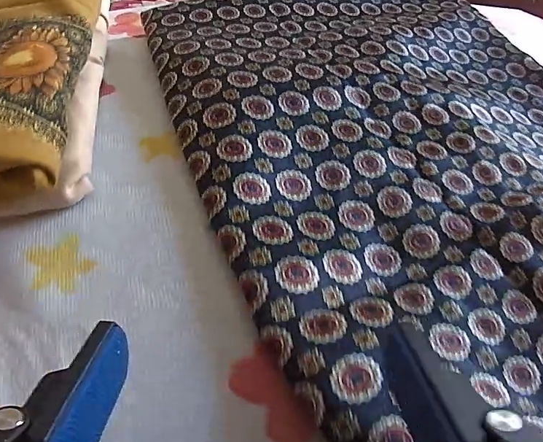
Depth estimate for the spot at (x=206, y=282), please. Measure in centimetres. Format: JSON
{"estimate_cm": 16.4}
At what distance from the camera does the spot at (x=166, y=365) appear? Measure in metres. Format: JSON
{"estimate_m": 0.140}
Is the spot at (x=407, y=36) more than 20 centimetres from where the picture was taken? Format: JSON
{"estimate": true}
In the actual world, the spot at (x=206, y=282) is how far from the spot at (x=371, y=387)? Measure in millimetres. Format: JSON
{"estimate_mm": 71}
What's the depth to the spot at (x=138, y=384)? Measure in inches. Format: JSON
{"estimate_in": 5.3}
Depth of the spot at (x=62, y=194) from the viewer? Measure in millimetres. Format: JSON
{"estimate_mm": 175}
